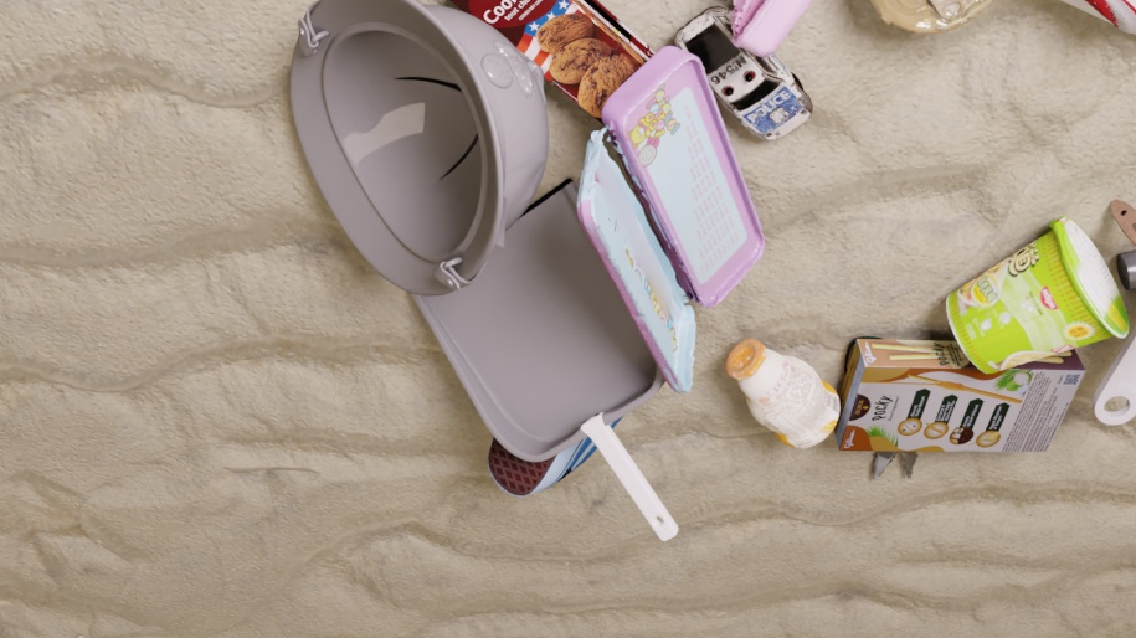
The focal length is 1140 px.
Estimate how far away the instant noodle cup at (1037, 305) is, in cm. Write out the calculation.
Edge pixels: (964, 355), (1107, 266)
Real span: about 12.9 cm
Span in pixels = sqrt((1107 - 964)^2 + (355 - 266)^2) = 168 px
Depth = focal length * real span / span in pixels = 1140 * 12.9 / 168 = 87.5 cm
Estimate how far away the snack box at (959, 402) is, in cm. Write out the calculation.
Edge pixels: (839, 394), (1072, 400)
Real span: about 19.5 cm
Span in pixels = sqrt((1072 - 839)^2 + (400 - 394)^2) = 233 px
Depth = focal length * real span / span in pixels = 1140 * 19.5 / 233 = 95.4 cm
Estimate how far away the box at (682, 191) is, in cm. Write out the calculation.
Edge pixels: (636, 71), (739, 283)
Real span: about 15.6 cm
Span in pixels = sqrt((739 - 636)^2 + (283 - 71)^2) = 236 px
Depth = focal length * real span / span in pixels = 1140 * 15.6 / 236 = 75.4 cm
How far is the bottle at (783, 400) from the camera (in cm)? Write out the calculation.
Edge pixels: (735, 345), (827, 437)
Real span: about 10.6 cm
Span in pixels = sqrt((827 - 735)^2 + (437 - 345)^2) = 130 px
Depth = focal length * real span / span in pixels = 1140 * 10.6 / 130 = 93.0 cm
